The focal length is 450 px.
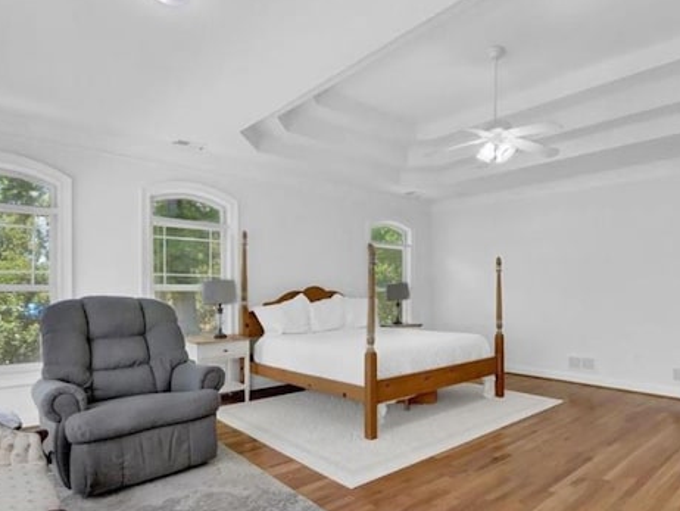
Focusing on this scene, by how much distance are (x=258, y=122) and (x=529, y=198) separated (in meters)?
3.88

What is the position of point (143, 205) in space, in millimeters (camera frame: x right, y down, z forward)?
(-1948, -486, 4867)

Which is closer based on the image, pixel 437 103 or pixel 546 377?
pixel 437 103

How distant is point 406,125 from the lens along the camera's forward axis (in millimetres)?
5408

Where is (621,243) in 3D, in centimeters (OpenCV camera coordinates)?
(346, -15, 522)

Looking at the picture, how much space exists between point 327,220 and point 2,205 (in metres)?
3.38

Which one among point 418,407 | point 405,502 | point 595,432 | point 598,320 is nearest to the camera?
point 405,502

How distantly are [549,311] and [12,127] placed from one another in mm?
6145

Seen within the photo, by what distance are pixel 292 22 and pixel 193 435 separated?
2.67m

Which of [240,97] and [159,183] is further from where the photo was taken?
[159,183]

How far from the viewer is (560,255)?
583cm

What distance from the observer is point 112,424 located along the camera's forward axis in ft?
9.30

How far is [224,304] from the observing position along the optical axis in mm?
5222

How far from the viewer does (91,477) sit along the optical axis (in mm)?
2749

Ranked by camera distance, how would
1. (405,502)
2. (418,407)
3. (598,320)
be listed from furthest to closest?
(598,320), (418,407), (405,502)

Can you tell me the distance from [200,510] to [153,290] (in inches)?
110

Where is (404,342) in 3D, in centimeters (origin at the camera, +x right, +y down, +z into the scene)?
(63, 85, 429)

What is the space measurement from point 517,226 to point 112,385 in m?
5.33

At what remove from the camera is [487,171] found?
5780mm

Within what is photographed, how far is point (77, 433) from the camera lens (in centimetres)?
276

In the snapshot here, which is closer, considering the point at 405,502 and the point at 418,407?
the point at 405,502

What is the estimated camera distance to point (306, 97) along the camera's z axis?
357 centimetres

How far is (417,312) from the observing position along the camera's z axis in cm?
733
